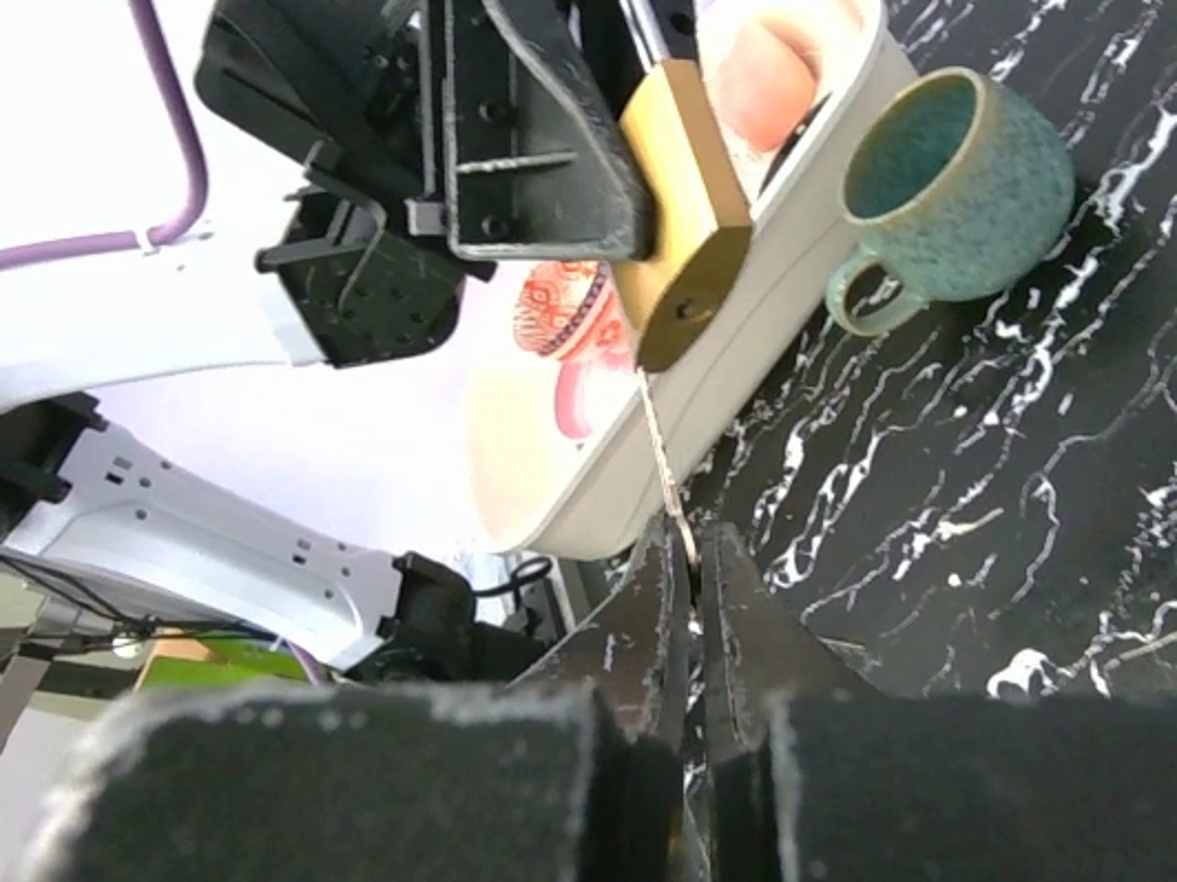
The teal mug is where the padlock has to end up. Which way does it move, left or right?
Options: right | left
right
Is the teal mug less than 90mm in width?
Options: No | Yes
No
The padlock doesn't move, so does the teal mug have to travel farther from the camera or closer to the camera to get to it?
Options: closer | farther
closer
